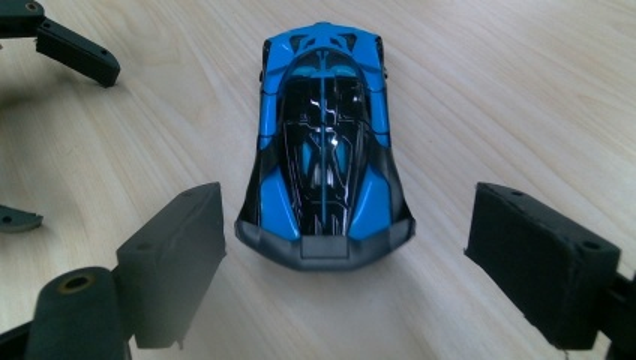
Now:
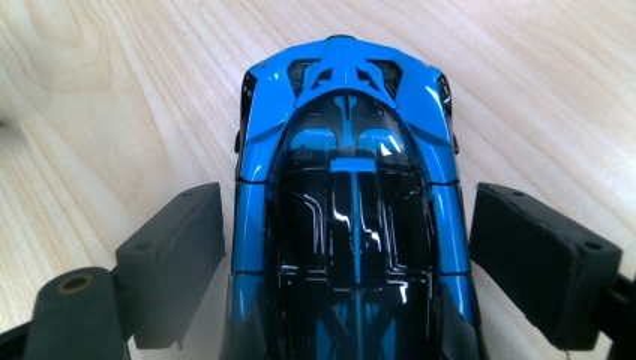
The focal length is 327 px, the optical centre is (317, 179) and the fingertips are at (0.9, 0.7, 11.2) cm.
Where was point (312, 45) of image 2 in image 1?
[304, 29]
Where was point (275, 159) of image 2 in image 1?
[282, 82]
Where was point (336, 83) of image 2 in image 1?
[317, 45]
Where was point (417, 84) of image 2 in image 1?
[364, 43]
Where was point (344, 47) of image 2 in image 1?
[324, 28]
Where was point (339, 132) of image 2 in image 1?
[318, 67]
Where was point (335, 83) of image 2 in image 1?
[316, 45]
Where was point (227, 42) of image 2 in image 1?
[251, 33]
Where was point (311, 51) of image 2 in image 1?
[303, 31]
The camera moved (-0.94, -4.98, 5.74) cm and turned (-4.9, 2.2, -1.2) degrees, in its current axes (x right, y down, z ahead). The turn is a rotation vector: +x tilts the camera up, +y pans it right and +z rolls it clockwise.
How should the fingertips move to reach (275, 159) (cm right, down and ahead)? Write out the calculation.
Same point in image 1: (282, 82)
Lens distortion: small
Without the rotation = (282, 82) rotated by (4.9, -2.2, 1.2) degrees = (270, 49)
Parallax in y = 49 - 159 = -110 px
Pixels from centre = 49 - 179 = -130 px
Depth = (focal length * move down - pixels from centre * move ahead) / parallax = (327 * (-4.98) - (-130) * 5.74) / (-110) = (-1628.46 - (-746.2)) / (-110) = -882.26 / (-110) = 8.0 cm
Right of the camera = (x - centre x) * depth / focal length = (275 - 317) * 8.0 / 327 = -1.0 cm
Down from the camera = (y - centre y) * depth / focal length = (159 - 179) * 8.0 / 327 = -0.5 cm
From the fingertips = (right, down, depth) - fingertips = (-1.0, -0.5, 8.0) - (0.9, 0.7, 11.2) = (-1.9, -1.2, -3.2) cm
Would closing now pinch that exact spot? no
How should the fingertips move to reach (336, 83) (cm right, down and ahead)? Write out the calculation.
Same point in image 1: (317, 45)
Lens distortion: small
Without the rotation = (317, 45) rotated by (4.9, -2.2, 1.2) degrees = (307, 11)
Parallax in y = 11 - 83 = -72 px
Pixels from centre = 11 - 179 = -168 px
Depth = (focal length * move down - pixels from centre * move ahead) / parallax = (327 * (-4.98) - (-168) * 5.74) / (-72) = (-1628.46 - (-964.32)) / (-72) = -664.14 / (-72) = 9.2 cm
Right of the camera = (x - centre x) * depth / focal length = (336 - 317) * 9.2 / 327 = 0.5 cm
Down from the camera = (y - centre y) * depth / focal length = (83 - 179) * 9.2 / 327 = -2.7 cm
From the fingertips = (right, down, depth) - fingertips = (0.5, -2.7, 9.2) - (0.9, 0.7, 11.2) = (-0.4, -3.4, -2.0) cm
Would closing now pinch that exact spot? no
